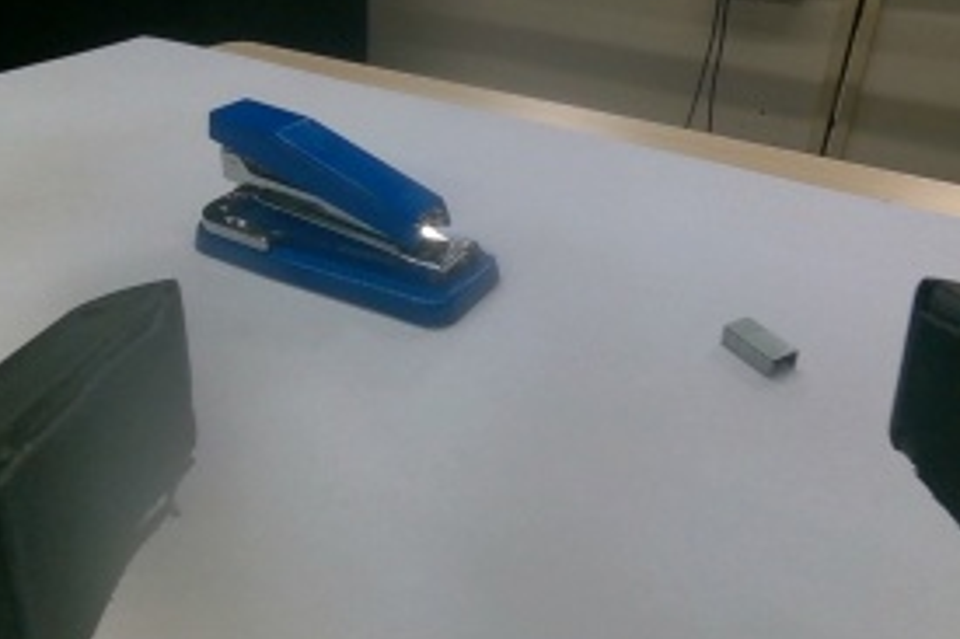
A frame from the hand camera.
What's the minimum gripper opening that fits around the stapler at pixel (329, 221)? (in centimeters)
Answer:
It's about 5.7 cm across.
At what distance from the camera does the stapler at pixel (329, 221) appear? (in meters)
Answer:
Roughly 0.311 m.
